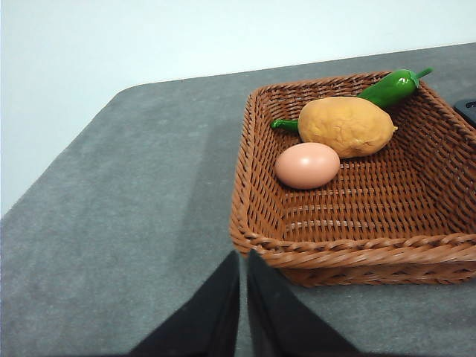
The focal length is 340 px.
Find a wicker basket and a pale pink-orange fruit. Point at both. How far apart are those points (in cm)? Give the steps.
Wicker basket: at (260, 216), depth ≈ 25.5 cm
Pale pink-orange fruit: at (306, 164), depth ≈ 30.1 cm
Difference in the image plane ≈ 6.0 cm
Depth difference = 30.1 - 25.5 = 4.6 cm
Straight-line distance = √(difference in the image plane² + depth difference²) = √(6.0² + 4.6²) = 7.6 cm
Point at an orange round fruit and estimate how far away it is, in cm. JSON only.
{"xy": [347, 125], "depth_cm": 32.1}
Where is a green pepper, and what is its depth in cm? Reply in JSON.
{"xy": [388, 88], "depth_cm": 36.4}
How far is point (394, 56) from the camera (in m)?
0.668
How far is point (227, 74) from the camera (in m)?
0.713
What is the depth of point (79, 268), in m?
0.292
